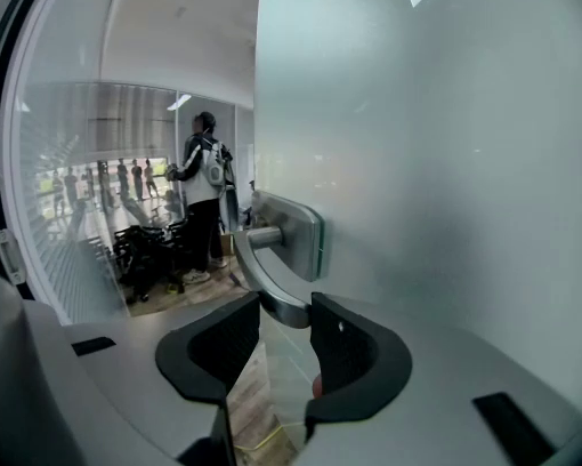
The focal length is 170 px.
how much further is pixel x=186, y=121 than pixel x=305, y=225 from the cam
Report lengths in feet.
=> around 6.8 ft
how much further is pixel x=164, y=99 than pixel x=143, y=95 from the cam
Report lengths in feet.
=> around 0.9 ft
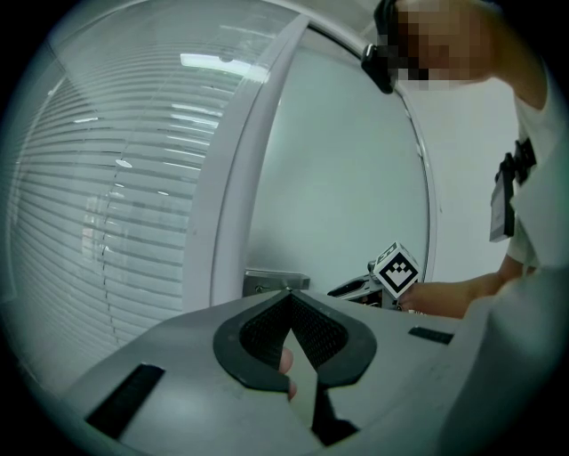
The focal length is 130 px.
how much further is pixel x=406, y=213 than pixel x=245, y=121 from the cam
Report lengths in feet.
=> around 0.7 ft
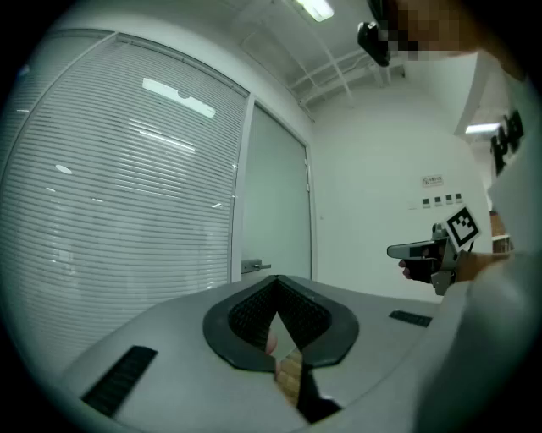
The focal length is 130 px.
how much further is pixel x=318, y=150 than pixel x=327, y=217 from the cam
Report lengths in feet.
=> around 0.7 ft
